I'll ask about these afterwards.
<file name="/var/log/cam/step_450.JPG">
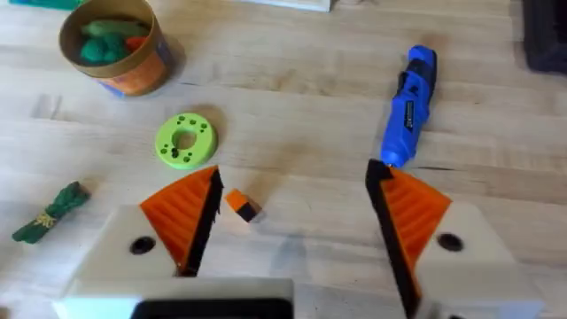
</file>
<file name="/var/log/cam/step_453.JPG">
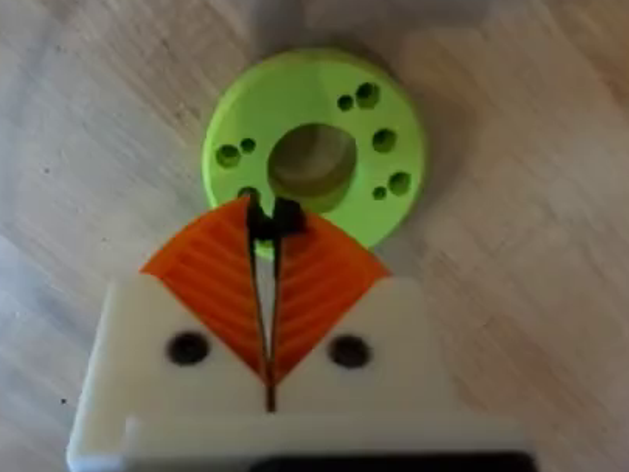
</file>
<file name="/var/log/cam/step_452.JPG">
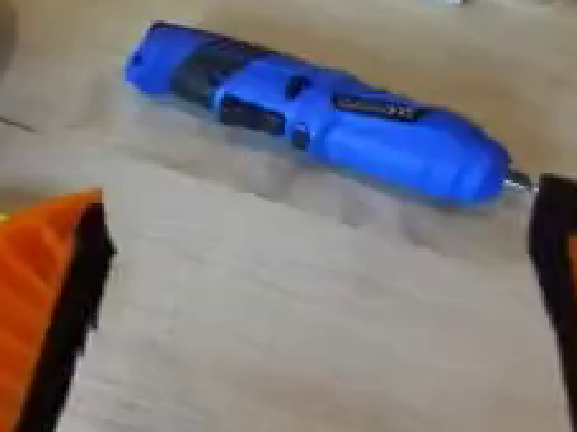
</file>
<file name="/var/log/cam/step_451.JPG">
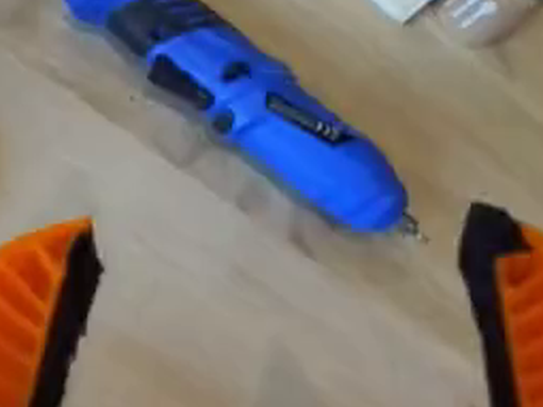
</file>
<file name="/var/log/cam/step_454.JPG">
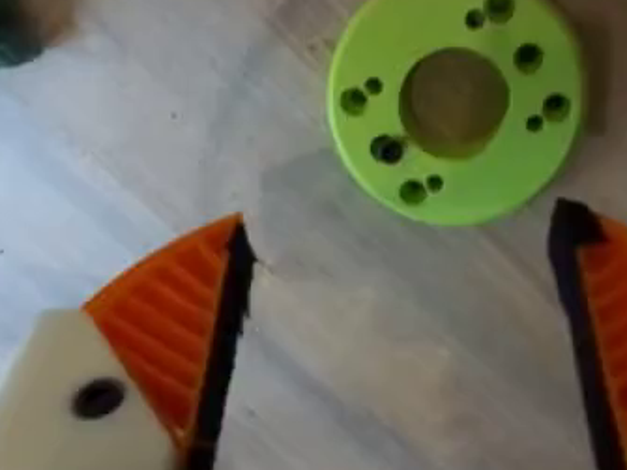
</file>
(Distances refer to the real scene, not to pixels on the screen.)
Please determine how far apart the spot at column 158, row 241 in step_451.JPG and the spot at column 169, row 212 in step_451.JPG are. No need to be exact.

Around 2 centimetres

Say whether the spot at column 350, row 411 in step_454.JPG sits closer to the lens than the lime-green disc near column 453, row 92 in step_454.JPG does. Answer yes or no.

No

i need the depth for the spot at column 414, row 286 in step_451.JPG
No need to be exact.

Around 47 centimetres

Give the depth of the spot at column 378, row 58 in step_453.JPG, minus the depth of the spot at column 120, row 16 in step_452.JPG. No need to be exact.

-31 centimetres

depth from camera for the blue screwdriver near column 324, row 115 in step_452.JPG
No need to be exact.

Around 47 centimetres

